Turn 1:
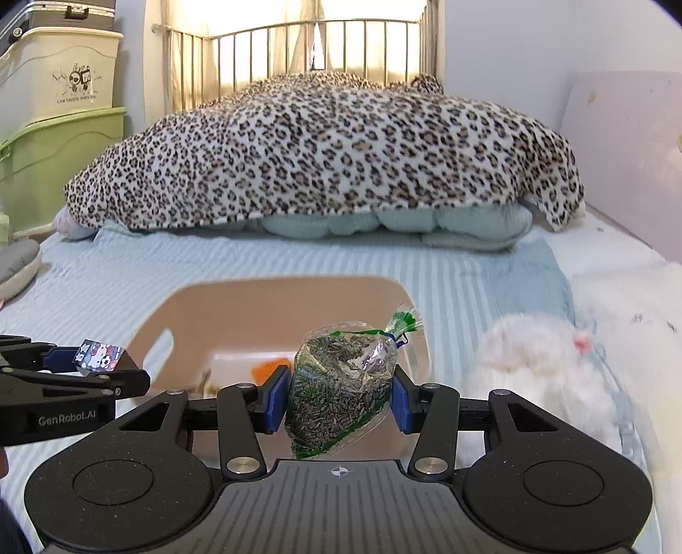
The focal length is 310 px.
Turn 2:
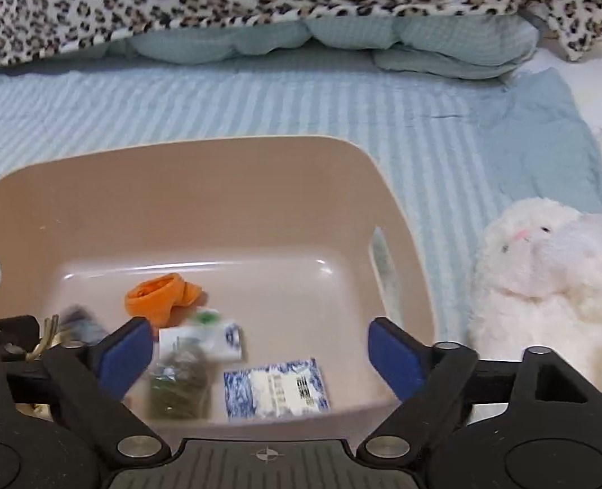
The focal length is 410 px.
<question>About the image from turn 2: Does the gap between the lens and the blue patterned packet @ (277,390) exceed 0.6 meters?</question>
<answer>nope</answer>
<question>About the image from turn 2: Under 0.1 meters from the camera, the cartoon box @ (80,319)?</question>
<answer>nope</answer>
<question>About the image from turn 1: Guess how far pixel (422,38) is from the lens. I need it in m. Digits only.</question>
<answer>1.159</answer>
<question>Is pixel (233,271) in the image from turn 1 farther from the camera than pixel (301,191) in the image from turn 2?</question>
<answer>yep</answer>
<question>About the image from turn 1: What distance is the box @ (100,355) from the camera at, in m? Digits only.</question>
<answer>0.171</answer>
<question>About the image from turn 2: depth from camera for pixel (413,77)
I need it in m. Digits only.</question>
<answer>0.625</answer>
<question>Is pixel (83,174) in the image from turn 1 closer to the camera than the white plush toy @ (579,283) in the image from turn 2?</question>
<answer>nope</answer>
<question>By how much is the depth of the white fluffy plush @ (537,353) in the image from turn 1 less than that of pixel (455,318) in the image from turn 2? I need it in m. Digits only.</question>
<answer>0.058</answer>
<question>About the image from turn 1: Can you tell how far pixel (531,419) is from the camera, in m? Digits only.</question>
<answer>0.074</answer>
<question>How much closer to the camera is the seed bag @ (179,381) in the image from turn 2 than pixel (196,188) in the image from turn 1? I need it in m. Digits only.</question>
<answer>0.462</answer>
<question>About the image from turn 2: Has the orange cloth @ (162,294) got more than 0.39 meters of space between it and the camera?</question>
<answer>nope</answer>
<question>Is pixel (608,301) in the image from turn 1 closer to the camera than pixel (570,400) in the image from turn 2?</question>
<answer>nope</answer>
